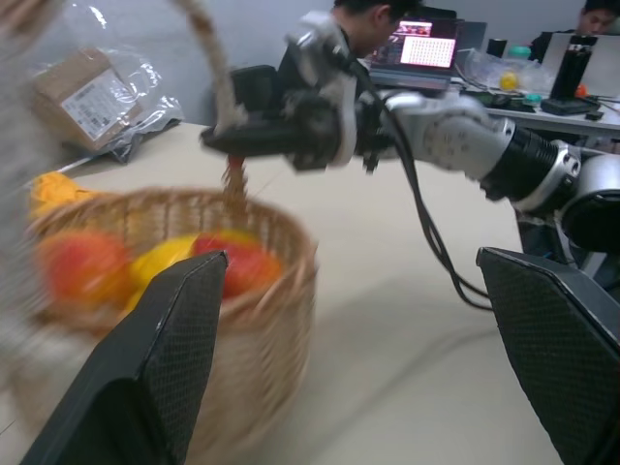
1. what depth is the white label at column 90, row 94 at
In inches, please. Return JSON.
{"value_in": 26.9}
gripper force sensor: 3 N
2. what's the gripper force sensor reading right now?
3 N
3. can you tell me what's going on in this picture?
a wicker basket of red and yellow fruit-like items sits on a pale table between two dark gripper fingers, with a robot arm reaching in and people at laptops in the background.
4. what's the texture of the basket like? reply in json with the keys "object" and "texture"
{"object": "basket", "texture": "woven"}
